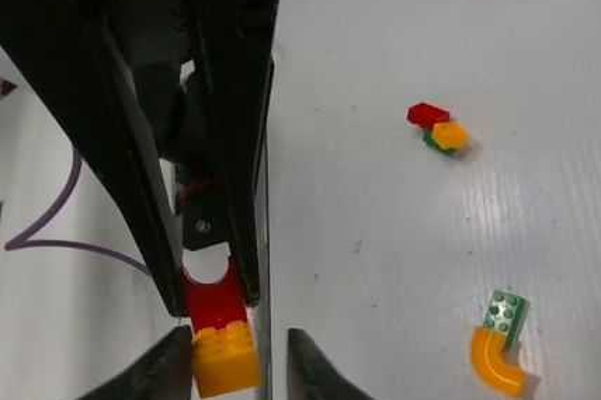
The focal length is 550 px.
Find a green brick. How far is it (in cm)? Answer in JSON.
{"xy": [504, 316], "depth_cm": 31.7}
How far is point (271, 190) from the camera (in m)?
0.481
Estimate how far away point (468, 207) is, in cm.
35.9
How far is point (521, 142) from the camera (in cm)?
34.5
